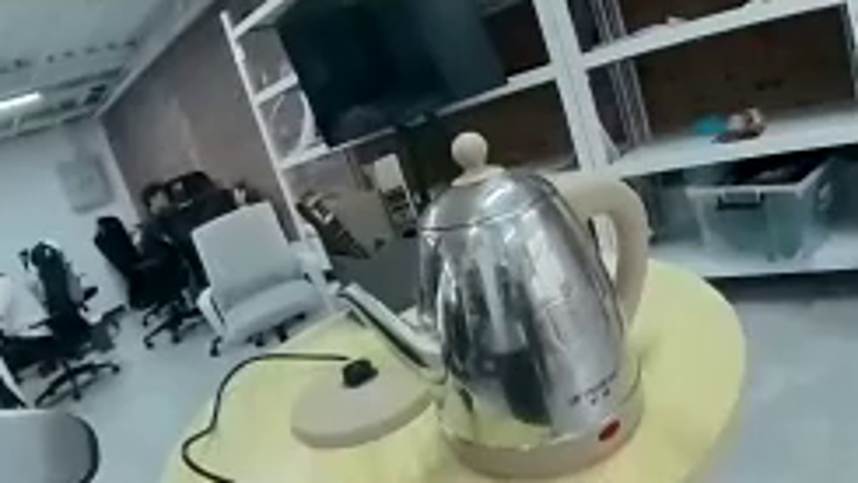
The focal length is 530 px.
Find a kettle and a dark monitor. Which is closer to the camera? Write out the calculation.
Kettle: at (523, 358), depth ≈ 32.4 cm
Dark monitor: at (383, 40), depth ≈ 198.9 cm
Depths: 32.4 < 198.9
Closer: kettle
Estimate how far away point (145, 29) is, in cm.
453.7
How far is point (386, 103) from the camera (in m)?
2.155
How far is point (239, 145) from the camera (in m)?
4.254
